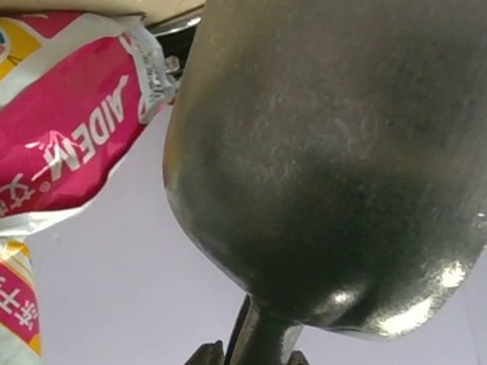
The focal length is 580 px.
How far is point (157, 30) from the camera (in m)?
0.51
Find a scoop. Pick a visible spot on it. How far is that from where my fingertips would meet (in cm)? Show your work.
Where the fingertips would meet: at (251, 340), depth ≈ 14.8 cm
Scoop: at (389, 31), depth ≈ 8.0 cm
Ahead = object depth - fingertip depth = 8.0 - 14.8 = -6.8 cm
Right of the fingertips ≈ 2.3 cm
Down from the fingertips ≈ -5.4 cm
Total distance = √(ahead² + right² + down²) = √((-6.8)² + 2.3² + (-5.4)²) = 9.0 cm
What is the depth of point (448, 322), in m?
0.91
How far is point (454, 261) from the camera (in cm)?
9.0
